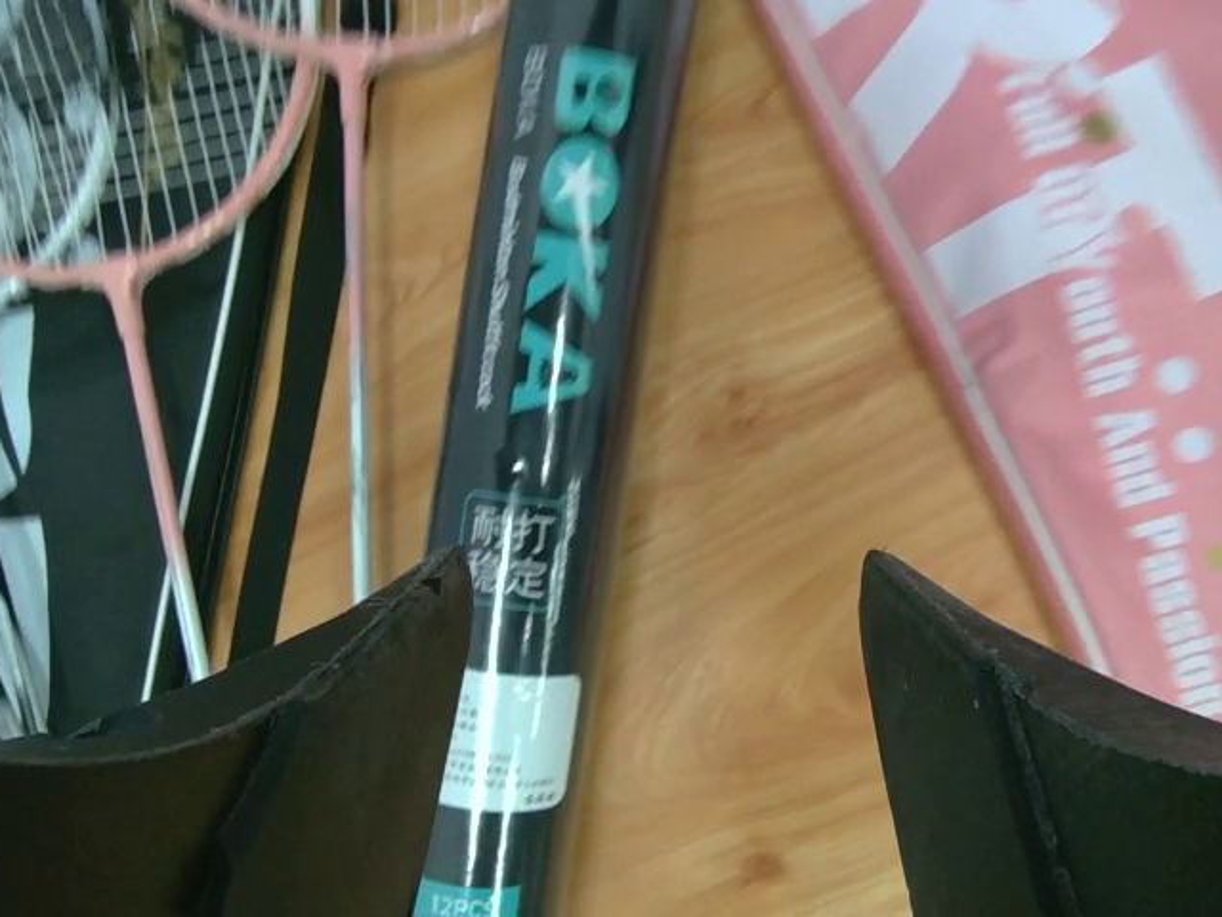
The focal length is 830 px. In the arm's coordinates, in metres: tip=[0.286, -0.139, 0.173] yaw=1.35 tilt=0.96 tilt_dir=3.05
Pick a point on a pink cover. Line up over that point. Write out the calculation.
Pink cover: at (1112, 161)
Going straight down, the gripper lands at: (741, 537)
Offset right in the image: about 0.126 m
Offset up in the image: about 0.129 m
Image right, in the arm's axes = (cos(yaw), sin(yaw)) = (cos(1.35), sin(1.35)) = (0.219, 0.976)
Image up, in the arm's axes = (-sin(yaw), cos(yaw)) = (-0.976, 0.219)
Move = offset right * image right + offset up * image up = 0.126 * (0.219, 0.976) + 0.129 * (-0.976, 0.219) = (-0.098, 0.151) m
Goal = tip + move = (0.286, -0.139) + (-0.098, 0.151) = (0.188, 0.012) m
Length of the move = sqrt((-0.098)^2 + 0.151^2) = 0.180 m
Lined up before the move (within 0.02 m)? 0.180 >= 0.02, so no
